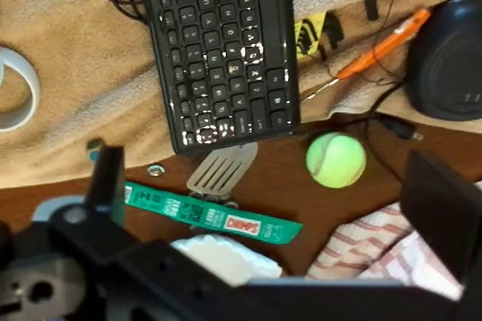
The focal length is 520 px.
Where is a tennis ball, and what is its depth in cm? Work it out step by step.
Pixel: (336, 160)
Opposite edges: (306, 153), (365, 168)
Size in pixels = sqrt((365 - 306)^2 + (168 - 153)^2) = 61 px
Actual size: about 6.6 cm
Distance = focal length * actual size / size in pixels = 520 * 6.6 / 61 = 56.3 cm
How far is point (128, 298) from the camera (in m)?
0.092
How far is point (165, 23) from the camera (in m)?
0.492
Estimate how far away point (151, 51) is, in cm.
54.4
